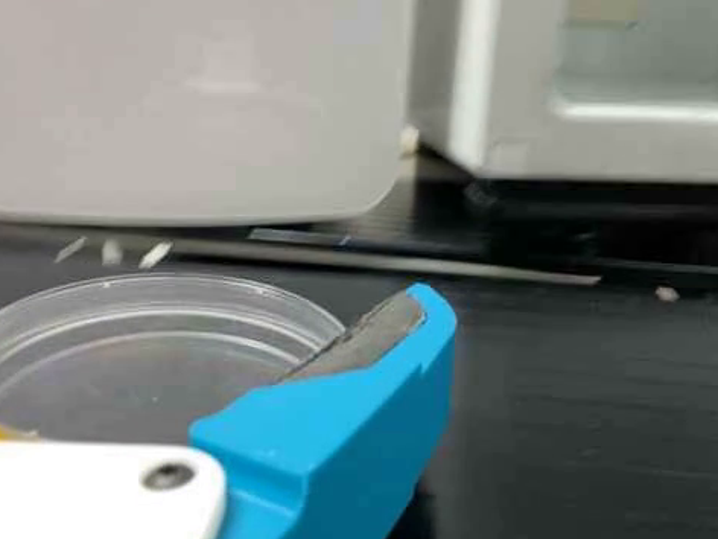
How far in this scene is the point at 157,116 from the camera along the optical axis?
0.330 m

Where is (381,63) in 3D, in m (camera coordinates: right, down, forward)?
(0.010, -0.098, 0.321)

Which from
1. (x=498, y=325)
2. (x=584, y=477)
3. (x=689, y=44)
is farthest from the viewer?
(x=689, y=44)

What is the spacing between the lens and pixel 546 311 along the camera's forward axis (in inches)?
10.84

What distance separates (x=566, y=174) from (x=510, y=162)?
0.029m

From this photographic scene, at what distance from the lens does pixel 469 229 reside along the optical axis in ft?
1.190

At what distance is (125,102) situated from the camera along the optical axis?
12.91 inches

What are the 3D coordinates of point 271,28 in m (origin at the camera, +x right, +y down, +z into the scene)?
(-0.040, -0.111, 0.312)

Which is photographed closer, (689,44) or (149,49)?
(149,49)

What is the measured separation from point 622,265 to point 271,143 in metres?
0.180

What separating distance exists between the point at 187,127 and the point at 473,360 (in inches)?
7.23

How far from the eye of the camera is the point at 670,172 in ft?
1.091

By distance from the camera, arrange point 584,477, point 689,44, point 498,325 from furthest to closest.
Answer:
point 689,44
point 498,325
point 584,477

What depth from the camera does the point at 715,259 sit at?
342 millimetres

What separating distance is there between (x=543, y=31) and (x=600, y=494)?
205 millimetres

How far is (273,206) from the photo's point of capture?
0.348 m

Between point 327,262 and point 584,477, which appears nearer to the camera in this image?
point 584,477

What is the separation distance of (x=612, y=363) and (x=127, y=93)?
24.6cm

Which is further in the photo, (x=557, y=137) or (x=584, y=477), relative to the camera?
(x=557, y=137)

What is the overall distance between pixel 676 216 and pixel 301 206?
0.186m

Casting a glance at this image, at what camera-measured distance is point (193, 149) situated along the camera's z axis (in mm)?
336

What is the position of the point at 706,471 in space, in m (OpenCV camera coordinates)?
(0.097, 0.056, 0.193)

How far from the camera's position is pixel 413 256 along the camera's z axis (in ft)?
1.106
